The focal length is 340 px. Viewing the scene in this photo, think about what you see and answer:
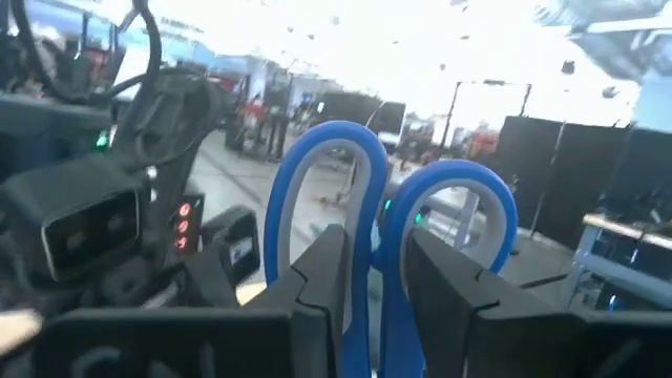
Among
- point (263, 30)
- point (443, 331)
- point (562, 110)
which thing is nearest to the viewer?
point (443, 331)

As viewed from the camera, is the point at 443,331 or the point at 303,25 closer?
the point at 443,331

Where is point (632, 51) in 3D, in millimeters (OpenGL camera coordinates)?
(3392, 1564, -3861)

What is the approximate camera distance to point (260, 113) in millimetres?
4873

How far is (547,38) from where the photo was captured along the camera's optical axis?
13.539 feet

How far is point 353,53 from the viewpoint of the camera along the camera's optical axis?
4777 millimetres

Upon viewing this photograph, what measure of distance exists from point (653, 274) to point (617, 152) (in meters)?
1.676

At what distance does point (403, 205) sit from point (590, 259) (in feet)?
10.431

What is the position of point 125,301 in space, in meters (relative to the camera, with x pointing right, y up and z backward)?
(-0.113, -0.061, -0.182)

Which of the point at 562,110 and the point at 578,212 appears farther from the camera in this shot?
the point at 562,110

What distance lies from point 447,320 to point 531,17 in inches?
205.16

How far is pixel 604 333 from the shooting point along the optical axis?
3.5 cm

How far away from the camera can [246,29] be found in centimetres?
462.8

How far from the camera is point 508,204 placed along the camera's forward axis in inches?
4.24

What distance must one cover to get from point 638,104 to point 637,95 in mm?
111

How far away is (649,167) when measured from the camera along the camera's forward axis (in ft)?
10.499

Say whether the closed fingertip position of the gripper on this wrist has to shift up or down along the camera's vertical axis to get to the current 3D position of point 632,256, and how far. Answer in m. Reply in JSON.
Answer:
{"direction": "down", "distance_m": 0.464}

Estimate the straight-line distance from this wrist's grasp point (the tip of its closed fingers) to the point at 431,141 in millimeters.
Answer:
4614

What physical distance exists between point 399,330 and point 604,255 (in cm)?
322.4

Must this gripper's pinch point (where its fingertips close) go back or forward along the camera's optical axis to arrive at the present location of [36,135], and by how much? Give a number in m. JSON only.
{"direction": "forward", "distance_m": 0.083}

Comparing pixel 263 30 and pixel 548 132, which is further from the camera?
pixel 263 30

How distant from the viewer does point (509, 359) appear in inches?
1.85

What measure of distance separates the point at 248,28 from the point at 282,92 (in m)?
0.959

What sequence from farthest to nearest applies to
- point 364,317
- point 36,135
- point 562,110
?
point 562,110
point 36,135
point 364,317

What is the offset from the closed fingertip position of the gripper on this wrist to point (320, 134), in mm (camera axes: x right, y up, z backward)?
(-15, 36, 0)

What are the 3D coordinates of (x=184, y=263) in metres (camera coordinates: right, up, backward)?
(-0.092, -0.045, -0.206)

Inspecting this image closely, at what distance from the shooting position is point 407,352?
10.2 centimetres
